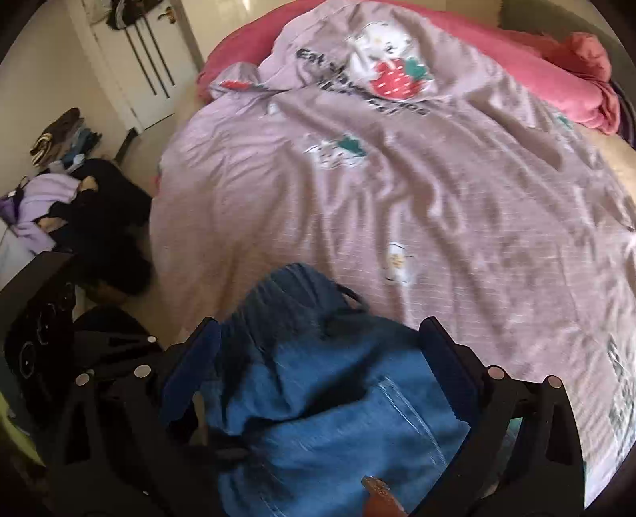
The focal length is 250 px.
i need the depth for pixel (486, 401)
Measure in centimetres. Around 5.3 centimetres.
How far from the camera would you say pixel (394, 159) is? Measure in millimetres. It's 221 millimetres away.
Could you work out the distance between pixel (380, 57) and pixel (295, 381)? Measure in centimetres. Straight line: 39.4 centimetres.
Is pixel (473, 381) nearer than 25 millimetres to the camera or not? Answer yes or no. No
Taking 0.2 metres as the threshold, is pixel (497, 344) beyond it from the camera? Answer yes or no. No
